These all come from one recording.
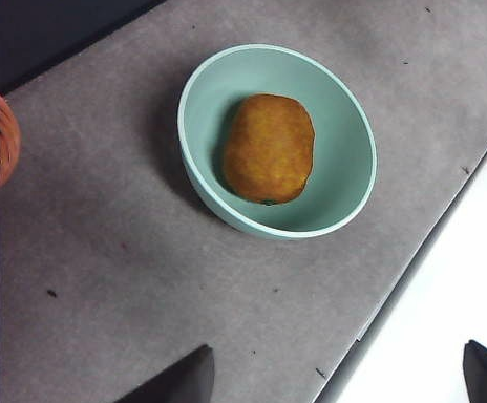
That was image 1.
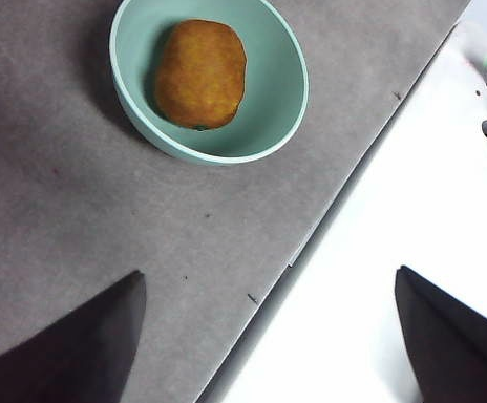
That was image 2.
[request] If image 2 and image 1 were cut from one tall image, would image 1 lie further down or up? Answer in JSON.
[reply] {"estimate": "up"}
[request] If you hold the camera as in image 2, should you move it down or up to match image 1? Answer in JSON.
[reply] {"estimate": "up"}
